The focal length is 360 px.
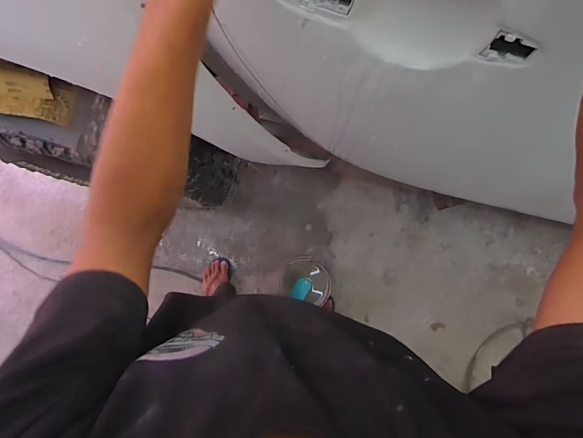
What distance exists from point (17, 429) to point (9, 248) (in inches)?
73.84

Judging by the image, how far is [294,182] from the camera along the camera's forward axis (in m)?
1.641

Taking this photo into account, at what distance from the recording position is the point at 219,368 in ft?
0.835

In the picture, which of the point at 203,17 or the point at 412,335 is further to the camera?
the point at 412,335

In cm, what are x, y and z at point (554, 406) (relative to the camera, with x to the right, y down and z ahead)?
(15.9, 11.4, 22.0)

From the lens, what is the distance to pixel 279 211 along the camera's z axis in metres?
1.641

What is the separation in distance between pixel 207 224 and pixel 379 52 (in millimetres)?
1322

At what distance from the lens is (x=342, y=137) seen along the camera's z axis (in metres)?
0.579

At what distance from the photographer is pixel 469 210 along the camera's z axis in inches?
65.50

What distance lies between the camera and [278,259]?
1.616 m

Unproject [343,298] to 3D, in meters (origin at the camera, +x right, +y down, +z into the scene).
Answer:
(0.243, 0.370, 1.686)

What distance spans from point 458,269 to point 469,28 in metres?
1.520

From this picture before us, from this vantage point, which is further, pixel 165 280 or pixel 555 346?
pixel 165 280

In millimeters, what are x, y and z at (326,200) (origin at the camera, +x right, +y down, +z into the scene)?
(160, -82, 1677)

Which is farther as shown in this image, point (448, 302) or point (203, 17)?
point (448, 302)

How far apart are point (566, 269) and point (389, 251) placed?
4.592 feet

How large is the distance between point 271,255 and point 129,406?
140.7 centimetres

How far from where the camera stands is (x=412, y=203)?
64.61 inches

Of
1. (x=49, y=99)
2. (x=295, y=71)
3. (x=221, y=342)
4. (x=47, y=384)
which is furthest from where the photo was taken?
(x=49, y=99)

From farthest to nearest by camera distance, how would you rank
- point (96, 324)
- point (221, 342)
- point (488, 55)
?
1. point (488, 55)
2. point (221, 342)
3. point (96, 324)

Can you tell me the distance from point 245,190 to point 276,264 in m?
0.361

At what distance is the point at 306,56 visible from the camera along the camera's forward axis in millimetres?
410

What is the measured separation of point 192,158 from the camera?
0.947 metres
